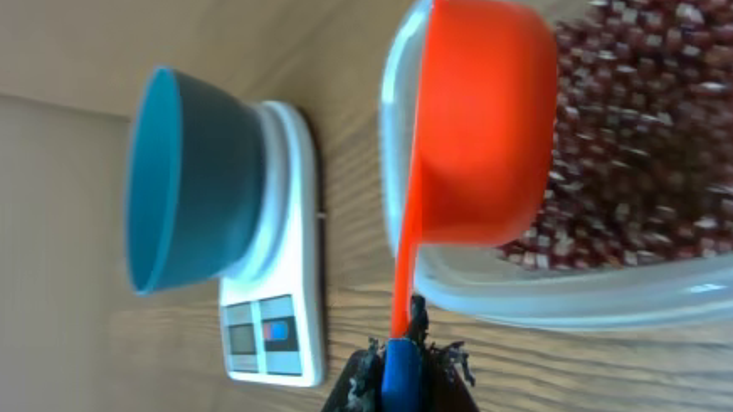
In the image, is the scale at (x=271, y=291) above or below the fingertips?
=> above
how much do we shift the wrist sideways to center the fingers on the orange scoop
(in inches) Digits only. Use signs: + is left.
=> -0.5
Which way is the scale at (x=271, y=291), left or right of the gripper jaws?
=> left
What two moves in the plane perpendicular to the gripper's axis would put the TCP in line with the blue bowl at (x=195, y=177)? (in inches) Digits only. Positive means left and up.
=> 5.5, -2.7
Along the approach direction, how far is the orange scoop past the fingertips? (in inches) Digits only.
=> 1.4
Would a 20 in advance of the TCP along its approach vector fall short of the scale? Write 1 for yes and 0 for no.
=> 0
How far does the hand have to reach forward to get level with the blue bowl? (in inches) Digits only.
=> 9.4
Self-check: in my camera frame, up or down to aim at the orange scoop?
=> up
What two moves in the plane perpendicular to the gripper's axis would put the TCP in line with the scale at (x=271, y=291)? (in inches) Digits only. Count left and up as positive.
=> 4.3, -6.7
